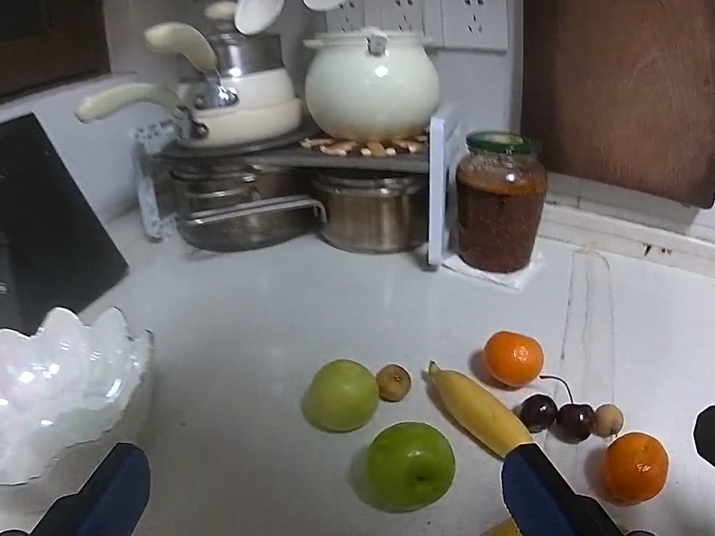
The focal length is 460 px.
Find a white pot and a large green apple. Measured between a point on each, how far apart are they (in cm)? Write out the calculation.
White pot: at (370, 84), depth: about 44.2 cm
Large green apple: at (412, 465), depth: about 23.5 cm
Offset across the image: about 32.5 cm
Depth offset = 44.2 - 23.5 = 20.7 cm
Total distance = sqrt(offset across the image^2 + depth offset^2) = sqrt(32.5^2 + 20.7^2) = 38.5 cm
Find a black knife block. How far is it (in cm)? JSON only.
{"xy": [52, 254], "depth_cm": 42.3}
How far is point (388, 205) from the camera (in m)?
0.505
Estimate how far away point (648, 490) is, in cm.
21.5
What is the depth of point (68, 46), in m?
0.509
